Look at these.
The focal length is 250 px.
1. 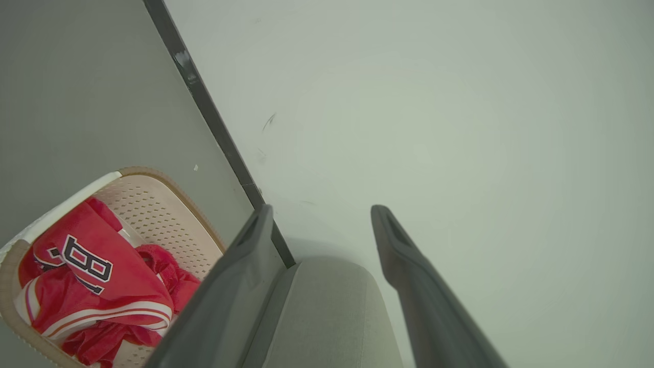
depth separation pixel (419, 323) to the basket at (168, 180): 29.3 centimetres
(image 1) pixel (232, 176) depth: 72.4 centimetres
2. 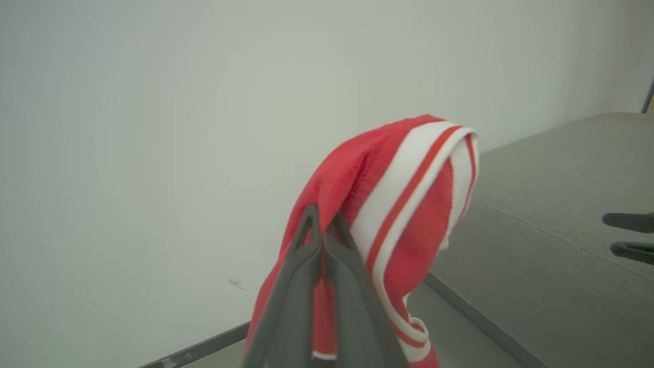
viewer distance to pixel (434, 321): 61.2 centimetres
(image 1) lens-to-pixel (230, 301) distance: 6.7 centimetres
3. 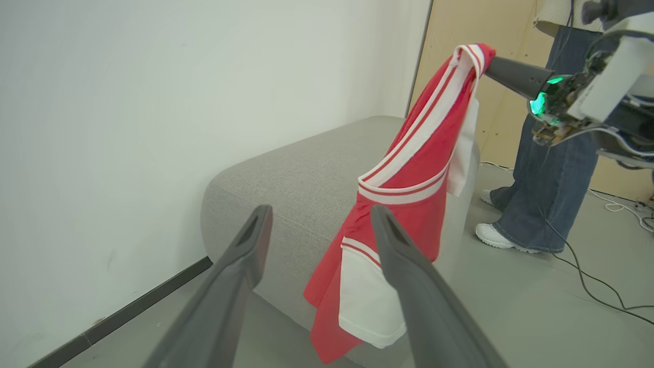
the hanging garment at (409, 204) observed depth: 25.1 centimetres
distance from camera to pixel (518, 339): 61.5 centimetres
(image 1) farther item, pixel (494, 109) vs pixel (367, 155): Pixel (367, 155)
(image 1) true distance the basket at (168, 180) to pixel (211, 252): 15.7 centimetres
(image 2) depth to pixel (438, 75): 58.2 centimetres
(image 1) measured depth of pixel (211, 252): 44.3 centimetres
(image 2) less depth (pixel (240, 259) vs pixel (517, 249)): Pixel (517, 249)
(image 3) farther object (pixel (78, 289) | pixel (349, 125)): Pixel (349, 125)
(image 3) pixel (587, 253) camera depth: 94.4 centimetres
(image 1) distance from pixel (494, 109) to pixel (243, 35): 55.8 centimetres
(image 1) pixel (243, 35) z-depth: 54.1 centimetres
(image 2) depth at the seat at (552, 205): 40.4 centimetres
